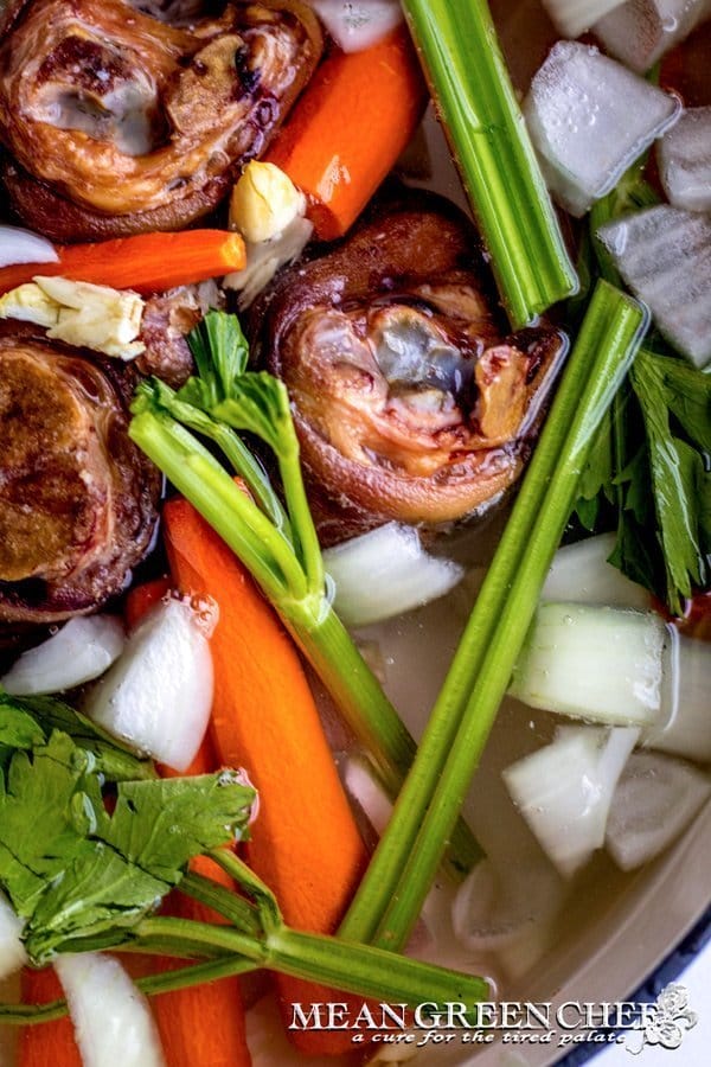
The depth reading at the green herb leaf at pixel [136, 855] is 38.6 cm.
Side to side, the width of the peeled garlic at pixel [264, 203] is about 1.8 cm.
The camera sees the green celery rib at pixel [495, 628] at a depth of 41.9 cm.
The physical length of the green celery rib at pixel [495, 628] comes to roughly 17.3 cm.
